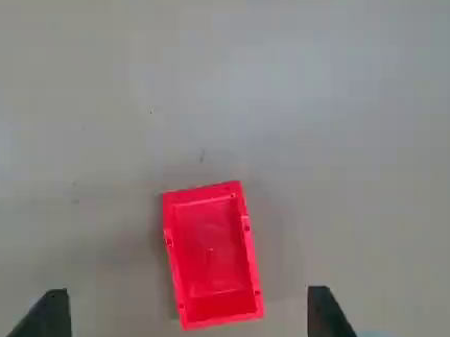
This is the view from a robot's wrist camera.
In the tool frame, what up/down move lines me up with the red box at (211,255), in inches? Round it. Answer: 6 down
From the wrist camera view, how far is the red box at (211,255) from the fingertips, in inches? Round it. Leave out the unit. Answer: 18
